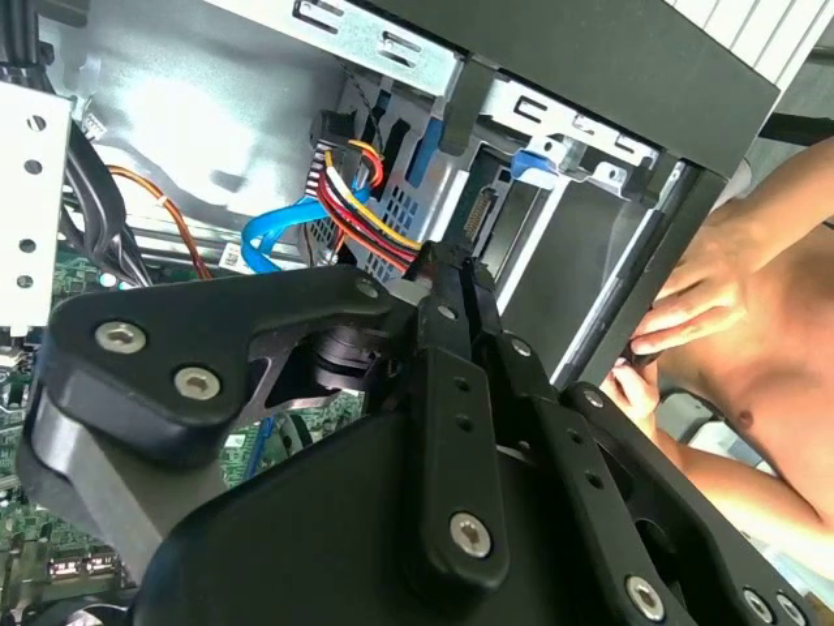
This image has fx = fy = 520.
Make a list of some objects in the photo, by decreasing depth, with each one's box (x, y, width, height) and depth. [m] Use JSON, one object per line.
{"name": "orange cable", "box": [108, 166, 104, 113], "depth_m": 0.265}
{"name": "orange cable", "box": [348, 140, 36, 48], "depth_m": 0.214}
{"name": "black cable bundle", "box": [0, 0, 151, 286], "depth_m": 0.179}
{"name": "orange cable", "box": [318, 177, 89, 96], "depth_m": 0.166}
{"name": "perforated white metal bracket", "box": [481, 80, 177, 86], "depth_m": 0.152}
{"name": "perforated white metal bracket", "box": [206, 0, 254, 97], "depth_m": 0.122}
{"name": "perforated white metal bracket", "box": [0, 83, 70, 253], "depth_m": 0.114}

